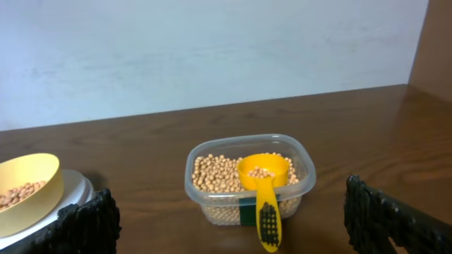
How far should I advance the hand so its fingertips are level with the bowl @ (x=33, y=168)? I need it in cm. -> That'd be 20 centimeters.
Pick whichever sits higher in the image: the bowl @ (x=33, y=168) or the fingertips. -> In the image, the bowl @ (x=33, y=168) appears higher than the fingertips.
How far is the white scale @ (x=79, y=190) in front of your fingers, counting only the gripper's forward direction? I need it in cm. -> About 19 centimeters.
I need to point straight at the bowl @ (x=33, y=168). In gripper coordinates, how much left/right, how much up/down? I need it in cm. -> The alignment correction needed for the bowl @ (x=33, y=168) in the gripper frame is 28 centimeters to the left and 12 centimeters down.
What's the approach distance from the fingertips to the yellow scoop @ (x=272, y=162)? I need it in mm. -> About 198 millimeters along the axis.
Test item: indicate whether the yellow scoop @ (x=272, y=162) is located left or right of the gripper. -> The yellow scoop @ (x=272, y=162)? right.
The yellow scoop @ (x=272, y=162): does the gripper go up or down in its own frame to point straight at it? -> Move the gripper down.
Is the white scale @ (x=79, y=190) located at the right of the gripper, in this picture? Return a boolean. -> false
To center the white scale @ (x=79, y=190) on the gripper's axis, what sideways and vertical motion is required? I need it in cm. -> Shift 21 centimeters to the left and 15 centimeters down.
